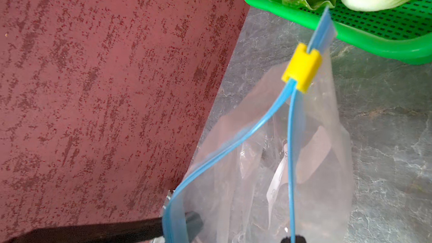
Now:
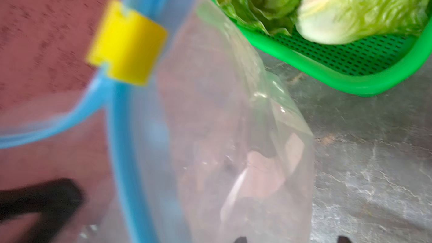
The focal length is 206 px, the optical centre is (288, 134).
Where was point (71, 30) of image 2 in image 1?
[150, 30]
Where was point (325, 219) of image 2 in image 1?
[370, 193]
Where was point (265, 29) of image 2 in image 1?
[308, 5]
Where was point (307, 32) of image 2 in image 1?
[352, 1]
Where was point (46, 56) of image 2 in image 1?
[135, 54]
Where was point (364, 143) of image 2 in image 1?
[416, 115]
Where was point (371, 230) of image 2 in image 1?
[421, 205]
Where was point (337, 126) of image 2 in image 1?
[385, 98]
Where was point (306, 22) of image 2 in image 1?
out of view
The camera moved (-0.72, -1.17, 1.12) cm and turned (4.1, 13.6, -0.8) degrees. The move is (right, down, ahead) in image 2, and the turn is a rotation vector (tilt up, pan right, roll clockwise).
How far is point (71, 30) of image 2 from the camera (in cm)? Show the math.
In image 1: (150, 30)
Lens distortion: small, but non-square pixels can throw off triangulation
Depth by eye ≈ 35.4 cm
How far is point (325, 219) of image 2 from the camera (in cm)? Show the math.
In image 1: (370, 193)
Lens distortion: small, but non-square pixels can throw off triangulation
Depth by eye ≈ 26.6 cm
